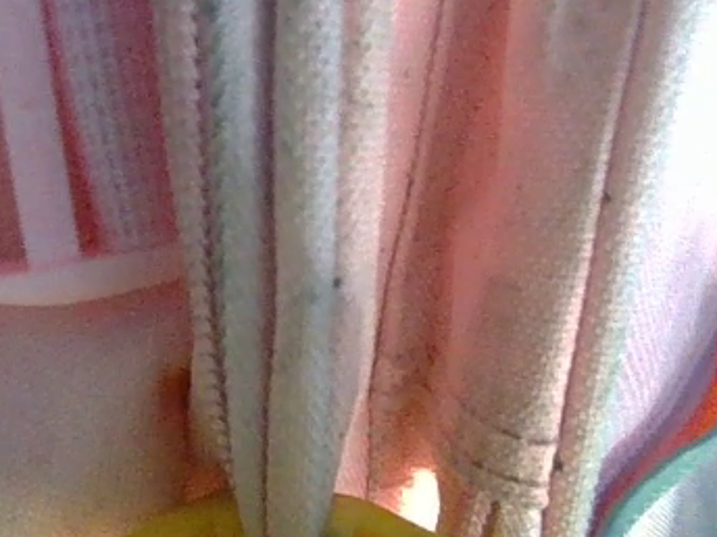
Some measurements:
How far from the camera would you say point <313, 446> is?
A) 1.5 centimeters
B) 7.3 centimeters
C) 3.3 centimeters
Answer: B
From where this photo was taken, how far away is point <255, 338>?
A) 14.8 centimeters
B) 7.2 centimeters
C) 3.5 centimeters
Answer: B
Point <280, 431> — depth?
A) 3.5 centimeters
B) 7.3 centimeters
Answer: B
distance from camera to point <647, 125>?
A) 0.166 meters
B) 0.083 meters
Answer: B
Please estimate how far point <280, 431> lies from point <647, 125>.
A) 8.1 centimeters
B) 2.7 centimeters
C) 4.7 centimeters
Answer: C
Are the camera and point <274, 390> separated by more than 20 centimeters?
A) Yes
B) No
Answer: B
